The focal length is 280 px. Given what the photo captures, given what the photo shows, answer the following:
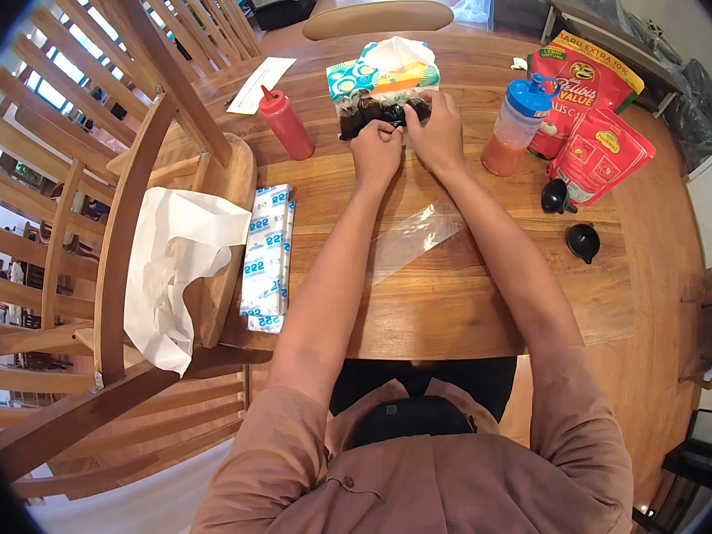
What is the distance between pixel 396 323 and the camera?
38.2 centimetres

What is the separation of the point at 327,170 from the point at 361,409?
460 millimetres

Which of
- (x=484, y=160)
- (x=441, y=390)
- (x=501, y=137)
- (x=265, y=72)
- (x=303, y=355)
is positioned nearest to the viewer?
(x=303, y=355)

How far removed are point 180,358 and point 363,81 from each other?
49.3cm

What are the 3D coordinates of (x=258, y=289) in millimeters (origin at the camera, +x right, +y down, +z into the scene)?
(-145, 34, 390)

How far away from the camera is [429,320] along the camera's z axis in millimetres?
373

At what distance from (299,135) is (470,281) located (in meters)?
0.354

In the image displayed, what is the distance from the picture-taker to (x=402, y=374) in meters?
0.569

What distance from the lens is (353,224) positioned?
0.339m

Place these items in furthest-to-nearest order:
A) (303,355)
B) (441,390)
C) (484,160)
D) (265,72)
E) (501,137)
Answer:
(265,72) > (441,390) > (484,160) > (501,137) > (303,355)

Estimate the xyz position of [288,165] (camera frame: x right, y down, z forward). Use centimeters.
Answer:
(-12.7, -18.8, 47.6)

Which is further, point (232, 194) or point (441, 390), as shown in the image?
point (441, 390)

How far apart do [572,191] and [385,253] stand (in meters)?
0.331

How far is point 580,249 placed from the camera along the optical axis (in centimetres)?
33.6

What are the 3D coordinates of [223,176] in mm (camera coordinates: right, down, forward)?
(-236, -158, 427)

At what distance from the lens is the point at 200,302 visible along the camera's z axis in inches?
15.13

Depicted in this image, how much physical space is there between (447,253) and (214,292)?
0.361m

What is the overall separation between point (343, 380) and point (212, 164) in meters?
0.537

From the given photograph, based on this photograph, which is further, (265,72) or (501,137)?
(265,72)

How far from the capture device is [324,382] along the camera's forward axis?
261 millimetres

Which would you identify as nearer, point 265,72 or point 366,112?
point 366,112

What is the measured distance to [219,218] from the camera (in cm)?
31.2

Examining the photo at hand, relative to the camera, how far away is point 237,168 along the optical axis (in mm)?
431
